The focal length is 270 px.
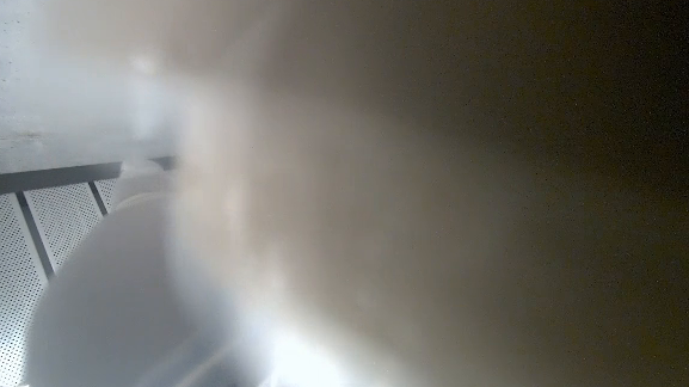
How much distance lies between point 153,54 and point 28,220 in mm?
689

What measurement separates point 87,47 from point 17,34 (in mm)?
147

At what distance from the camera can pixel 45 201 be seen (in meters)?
0.931

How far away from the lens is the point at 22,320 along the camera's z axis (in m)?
0.724

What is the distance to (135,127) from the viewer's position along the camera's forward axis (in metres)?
1.129

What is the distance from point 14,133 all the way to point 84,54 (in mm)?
352

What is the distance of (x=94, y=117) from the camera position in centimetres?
98.2

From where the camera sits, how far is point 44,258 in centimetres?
83.4

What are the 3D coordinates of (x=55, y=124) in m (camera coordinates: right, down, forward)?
(-1.032, -0.224, 0.908)

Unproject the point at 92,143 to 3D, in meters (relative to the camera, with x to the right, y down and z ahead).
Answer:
(-1.036, -0.186, 1.049)

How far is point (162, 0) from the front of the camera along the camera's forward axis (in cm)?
85.5

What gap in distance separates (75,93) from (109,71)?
0.433ft

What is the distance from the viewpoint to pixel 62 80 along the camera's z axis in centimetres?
82.8

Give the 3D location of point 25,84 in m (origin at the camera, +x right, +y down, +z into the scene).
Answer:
(-0.967, -0.303, 0.772)

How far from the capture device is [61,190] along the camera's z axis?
0.985 meters

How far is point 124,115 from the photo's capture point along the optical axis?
105.7 cm

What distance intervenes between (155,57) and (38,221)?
676 millimetres

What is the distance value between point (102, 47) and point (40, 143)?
424 mm
